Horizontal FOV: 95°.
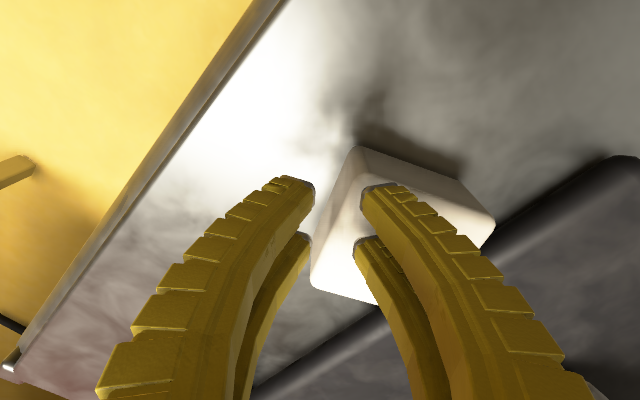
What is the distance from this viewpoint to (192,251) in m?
0.088

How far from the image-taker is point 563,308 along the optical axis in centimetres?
23.8

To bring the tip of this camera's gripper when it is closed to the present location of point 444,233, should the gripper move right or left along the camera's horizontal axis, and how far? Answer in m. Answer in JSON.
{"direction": "right", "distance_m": 0.037}

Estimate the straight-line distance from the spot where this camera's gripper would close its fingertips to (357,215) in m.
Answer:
0.023

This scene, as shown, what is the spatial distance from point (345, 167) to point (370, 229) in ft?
0.156

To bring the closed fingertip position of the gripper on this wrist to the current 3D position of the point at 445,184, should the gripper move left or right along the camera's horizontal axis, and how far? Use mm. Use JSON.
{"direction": "right", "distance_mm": 74}

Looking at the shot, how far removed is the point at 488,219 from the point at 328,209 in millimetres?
98

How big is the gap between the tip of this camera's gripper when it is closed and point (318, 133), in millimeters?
82

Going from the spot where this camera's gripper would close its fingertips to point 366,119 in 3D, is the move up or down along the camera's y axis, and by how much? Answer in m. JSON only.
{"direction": "up", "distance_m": 0.066}

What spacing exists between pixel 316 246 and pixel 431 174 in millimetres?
93

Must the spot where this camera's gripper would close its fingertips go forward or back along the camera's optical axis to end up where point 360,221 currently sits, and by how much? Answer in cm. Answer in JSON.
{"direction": "forward", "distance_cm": 2.0}

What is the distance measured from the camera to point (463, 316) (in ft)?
0.247

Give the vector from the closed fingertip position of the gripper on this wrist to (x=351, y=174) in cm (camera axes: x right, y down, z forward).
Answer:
(1.1, -2.7, 2.4)

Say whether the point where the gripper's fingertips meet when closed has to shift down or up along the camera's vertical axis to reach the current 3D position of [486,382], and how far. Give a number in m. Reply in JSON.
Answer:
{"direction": "down", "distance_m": 0.026}

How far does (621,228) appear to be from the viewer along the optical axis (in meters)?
0.200

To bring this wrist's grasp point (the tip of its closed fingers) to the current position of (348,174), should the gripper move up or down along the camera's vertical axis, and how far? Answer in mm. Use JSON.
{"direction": "up", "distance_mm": 27}

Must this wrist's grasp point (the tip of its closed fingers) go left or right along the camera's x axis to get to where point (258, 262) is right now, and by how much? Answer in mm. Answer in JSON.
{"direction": "left", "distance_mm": 26}

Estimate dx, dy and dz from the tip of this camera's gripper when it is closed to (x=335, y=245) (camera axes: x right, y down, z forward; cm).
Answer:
(0.2, 1.6, 2.9)

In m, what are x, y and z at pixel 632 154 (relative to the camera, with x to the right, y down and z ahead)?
(0.220, -0.032, 0.206)

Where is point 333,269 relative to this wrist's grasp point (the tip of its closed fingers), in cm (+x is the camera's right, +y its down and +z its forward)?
(0.1, 3.2, 3.8)
